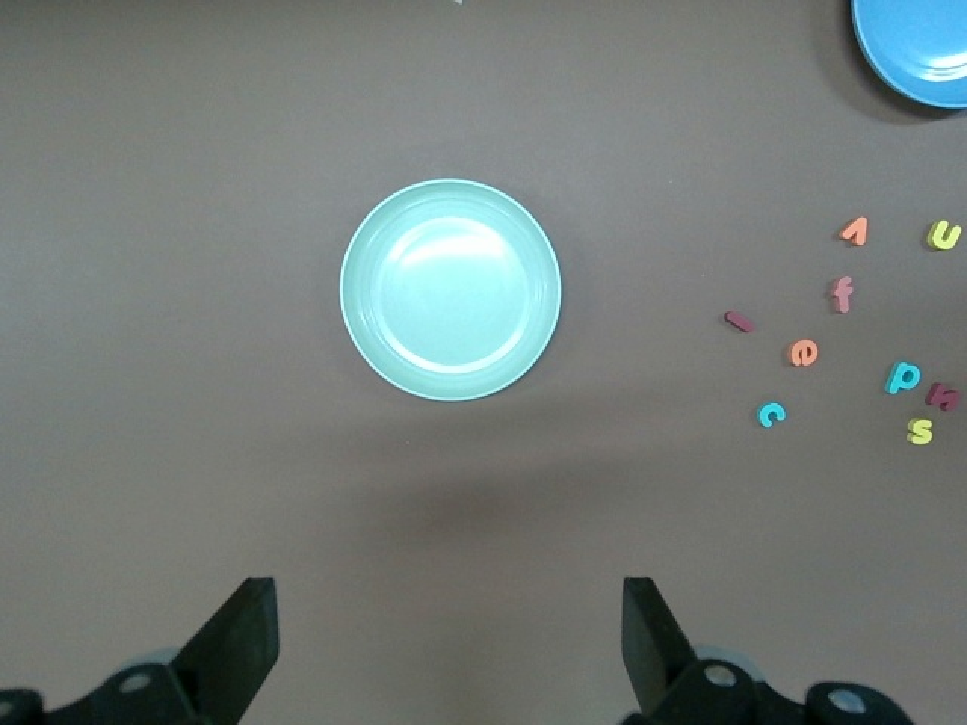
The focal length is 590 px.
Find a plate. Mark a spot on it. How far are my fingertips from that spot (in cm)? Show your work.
Where the fingertips would meet: at (451, 590), depth: about 16.4 cm
Plate: at (451, 275), depth: about 54.1 cm
Forward = object depth - fingertip depth = 54.1 - 16.4 = 37.7 cm
Right of the fingertips: about -2.4 cm
Down from the fingertips: about -14.9 cm
Distance = sqrt(forward^2 + right^2 + down^2) = sqrt(37.7^2 + (-2.4)^2 + (-14.9)^2) = 40.6 cm
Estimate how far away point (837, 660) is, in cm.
60.3
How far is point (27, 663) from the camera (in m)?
0.594
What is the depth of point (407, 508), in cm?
57.5
